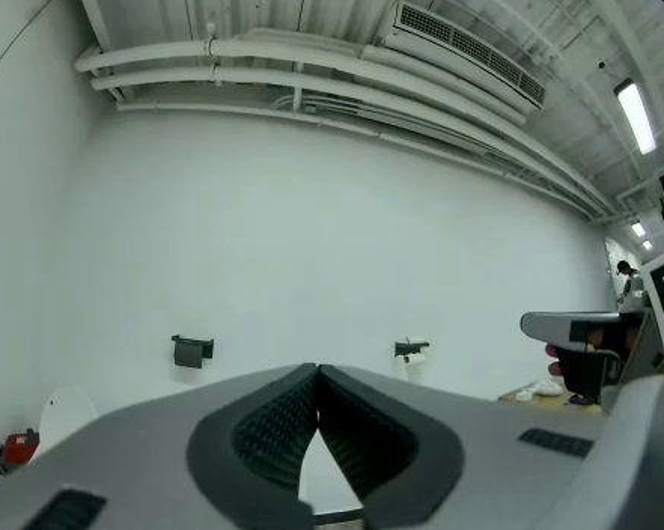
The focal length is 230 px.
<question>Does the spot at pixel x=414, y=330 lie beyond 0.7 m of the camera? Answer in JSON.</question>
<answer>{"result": true}</answer>
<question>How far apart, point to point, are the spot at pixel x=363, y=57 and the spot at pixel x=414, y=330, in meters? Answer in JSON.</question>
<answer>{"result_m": 1.588}</answer>
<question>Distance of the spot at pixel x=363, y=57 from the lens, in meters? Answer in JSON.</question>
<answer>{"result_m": 1.002}</answer>
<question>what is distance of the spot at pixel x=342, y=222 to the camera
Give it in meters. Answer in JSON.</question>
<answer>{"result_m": 1.288}</answer>
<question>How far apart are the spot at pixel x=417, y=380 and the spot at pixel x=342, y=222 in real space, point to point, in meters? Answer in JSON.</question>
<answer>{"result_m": 1.010}</answer>
